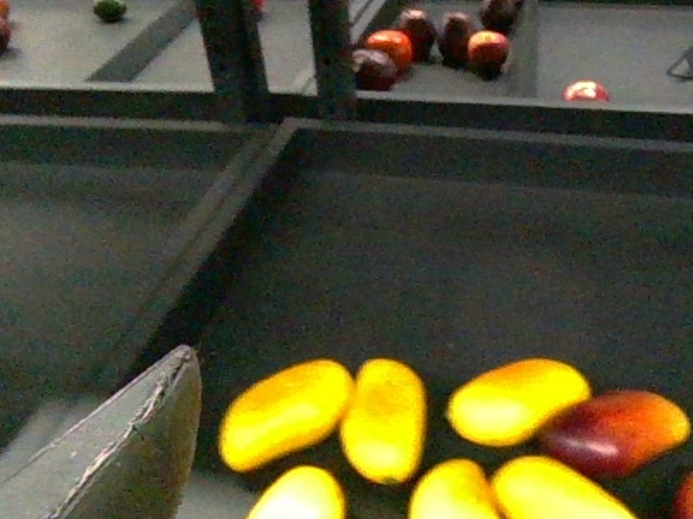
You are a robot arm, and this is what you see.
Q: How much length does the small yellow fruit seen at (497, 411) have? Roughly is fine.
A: 4 in.
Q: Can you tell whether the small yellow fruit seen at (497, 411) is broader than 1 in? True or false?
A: True.
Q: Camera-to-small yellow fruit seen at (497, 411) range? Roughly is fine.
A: 21 in.
